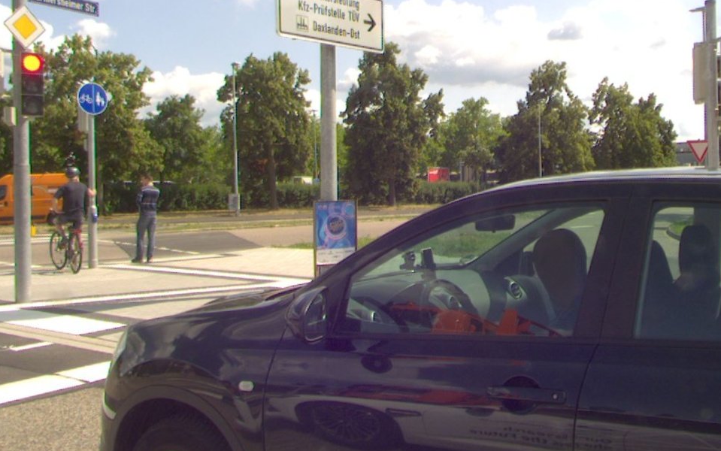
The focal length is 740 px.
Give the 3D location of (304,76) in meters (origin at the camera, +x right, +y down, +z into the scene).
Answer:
(-3.48, -9.25, 47.54)

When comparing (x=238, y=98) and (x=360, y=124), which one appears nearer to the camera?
(x=238, y=98)

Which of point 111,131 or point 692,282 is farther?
point 111,131

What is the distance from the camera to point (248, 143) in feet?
150

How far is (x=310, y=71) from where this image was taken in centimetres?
4813

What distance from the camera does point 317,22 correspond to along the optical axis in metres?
10.1

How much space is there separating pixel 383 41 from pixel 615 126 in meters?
65.2

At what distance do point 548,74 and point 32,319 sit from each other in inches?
2410

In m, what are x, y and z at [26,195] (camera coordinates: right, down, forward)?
(-15.02, -1.40, 35.11)

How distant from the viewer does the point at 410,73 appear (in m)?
53.2

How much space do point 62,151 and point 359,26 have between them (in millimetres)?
37174

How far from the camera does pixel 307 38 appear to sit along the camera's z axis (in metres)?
10.0

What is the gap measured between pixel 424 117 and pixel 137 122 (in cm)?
2080

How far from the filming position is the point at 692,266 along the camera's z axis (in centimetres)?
269

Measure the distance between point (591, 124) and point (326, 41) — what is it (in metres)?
65.6

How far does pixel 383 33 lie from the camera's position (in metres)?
11.0

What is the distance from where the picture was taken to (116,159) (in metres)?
45.1

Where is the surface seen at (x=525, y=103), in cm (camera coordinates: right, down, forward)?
(1547, -1095, 6741)

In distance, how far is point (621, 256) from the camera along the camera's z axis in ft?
6.55

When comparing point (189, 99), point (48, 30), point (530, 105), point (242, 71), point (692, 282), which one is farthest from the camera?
point (530, 105)

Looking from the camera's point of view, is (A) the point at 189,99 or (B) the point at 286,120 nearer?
(B) the point at 286,120

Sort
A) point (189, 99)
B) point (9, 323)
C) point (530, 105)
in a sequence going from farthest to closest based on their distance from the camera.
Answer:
1. point (530, 105)
2. point (189, 99)
3. point (9, 323)

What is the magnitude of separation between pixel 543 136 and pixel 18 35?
56.4 metres
